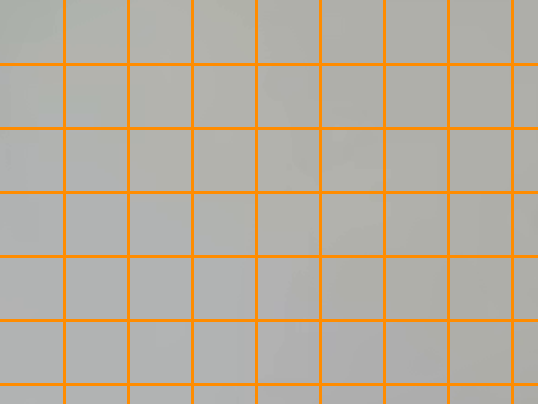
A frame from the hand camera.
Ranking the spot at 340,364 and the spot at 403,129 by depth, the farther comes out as the spot at 403,129.
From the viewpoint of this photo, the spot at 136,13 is 0.631 m away.
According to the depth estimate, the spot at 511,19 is 0.585 m from the camera.
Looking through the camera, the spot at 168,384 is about 0.451 m away.
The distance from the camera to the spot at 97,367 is 0.462 m.
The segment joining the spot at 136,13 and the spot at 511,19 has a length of 0.203 m.
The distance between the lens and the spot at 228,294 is 0.479 m.
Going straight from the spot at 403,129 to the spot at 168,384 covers 0.173 m.
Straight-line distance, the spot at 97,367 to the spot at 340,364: 0.099 m.
